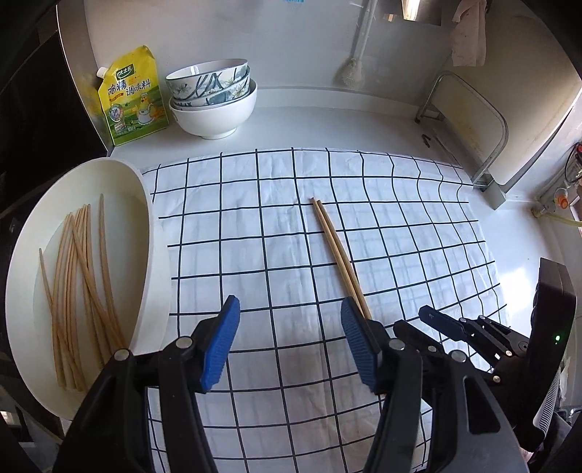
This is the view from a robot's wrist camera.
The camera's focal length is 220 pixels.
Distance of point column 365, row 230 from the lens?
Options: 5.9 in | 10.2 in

10.2 in

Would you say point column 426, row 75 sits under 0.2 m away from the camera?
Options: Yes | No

No

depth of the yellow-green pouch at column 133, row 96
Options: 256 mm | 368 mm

256 mm

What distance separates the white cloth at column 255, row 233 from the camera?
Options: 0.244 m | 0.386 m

0.244 m

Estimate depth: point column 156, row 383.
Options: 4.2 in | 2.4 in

2.4 in

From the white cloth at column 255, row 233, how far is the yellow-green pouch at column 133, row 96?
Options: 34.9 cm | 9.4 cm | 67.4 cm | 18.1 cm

34.9 cm

